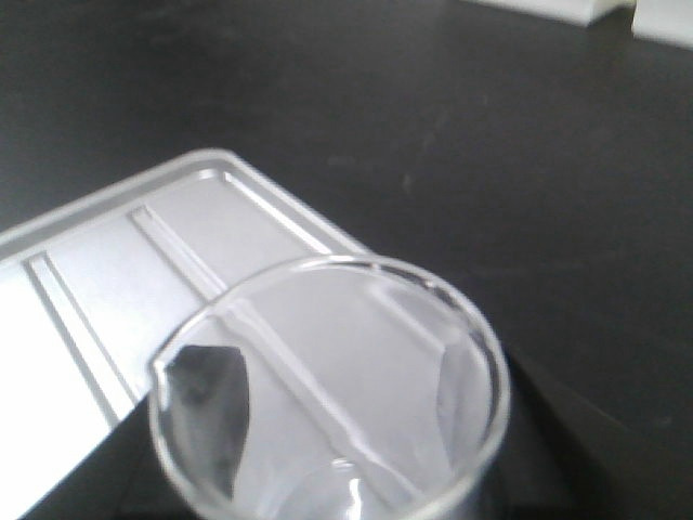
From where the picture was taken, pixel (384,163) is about 276 mm away.
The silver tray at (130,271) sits 218 mm from the camera.
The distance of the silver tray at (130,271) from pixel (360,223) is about 98 mm.
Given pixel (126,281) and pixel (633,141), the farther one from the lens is pixel (633,141).
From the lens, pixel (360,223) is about 238 mm away.
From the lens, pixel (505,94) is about 328 mm away.
